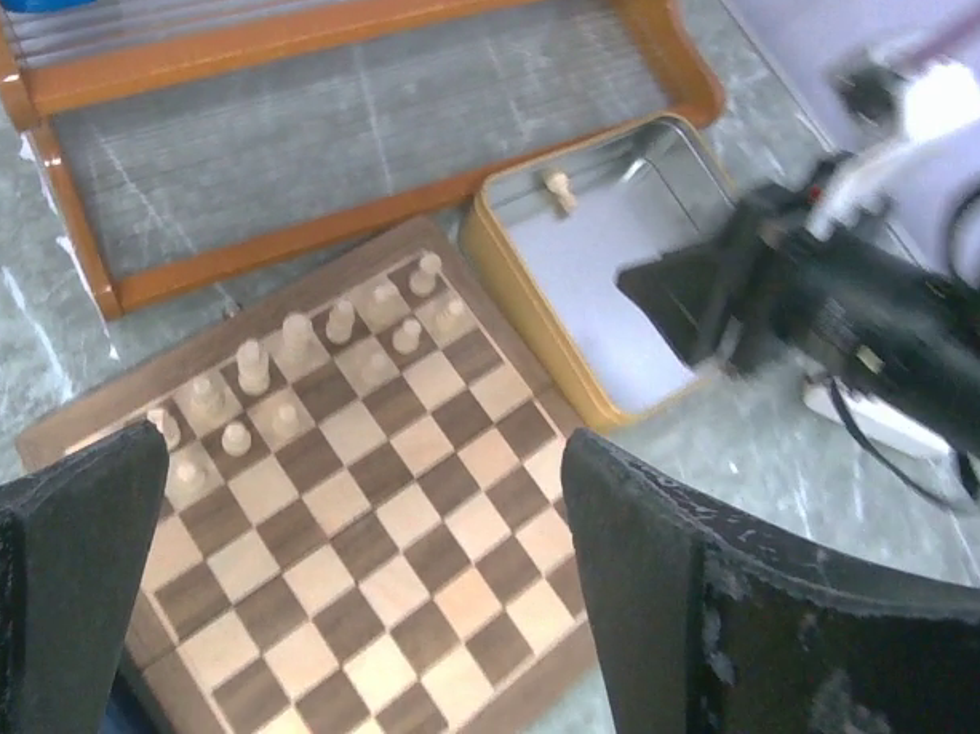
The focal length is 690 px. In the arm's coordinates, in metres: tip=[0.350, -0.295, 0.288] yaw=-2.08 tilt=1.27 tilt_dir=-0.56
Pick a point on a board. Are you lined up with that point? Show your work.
Board: pixel (360, 605)
Where the gripper would land, going straight down: (295, 554)
Error right in the picture ≈ 0.037 m
Error up in the picture ≈ -0.025 m
Picture right, in the arm's axes = (cos(yaw), sin(yaw)) = (cos(-2.08), sin(-2.08)) = (-0.487, -0.873)
Picture up, in the arm's axes = (-sin(yaw), cos(yaw)) = (0.873, -0.487)
Move = error right × picture right + error up × picture up = 0.037 × (-0.487, -0.873) + (-0.025) × (0.873, -0.487) = (-0.040, -0.020) m
Goal = tip + move = (0.350, -0.295) + (-0.040, -0.020) = (0.310, -0.315) m
Distance to move = √((-0.040)² + (-0.020)²) = 0.045 m
Lined up (within 0.02 m)? 0.045 ≥ 0.02, so no
